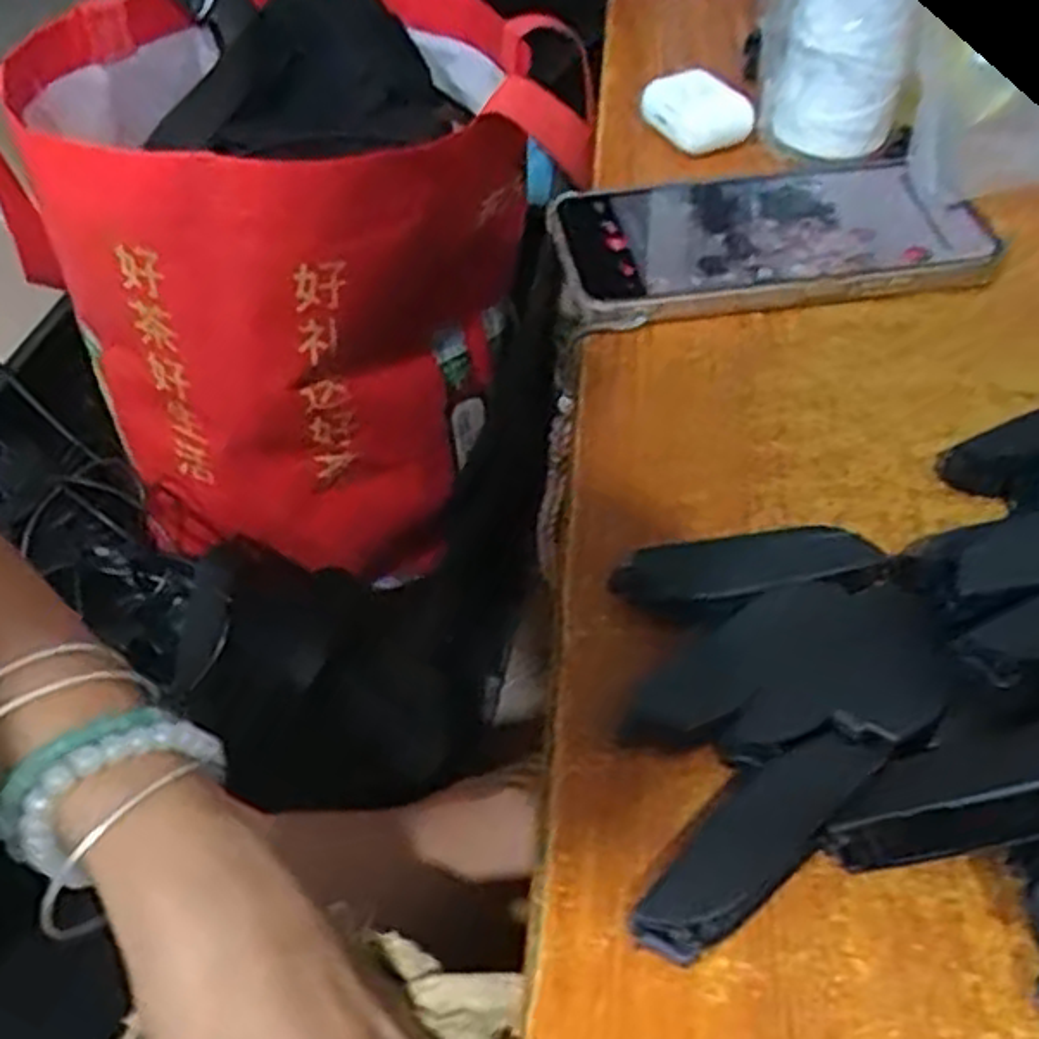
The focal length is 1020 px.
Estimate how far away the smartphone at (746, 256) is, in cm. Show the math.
Edge pixels: (562, 268), (981, 216)
Physical size parallel to the image plane ≈ 17.0 cm
Size in the image = sqrt((981 - 562)^2 + (268 - 216)^2) = 422 px
Distance from the camera = focal length * physical size / size in the image = 1020 * 17.0 / 422 = 41.1 cm
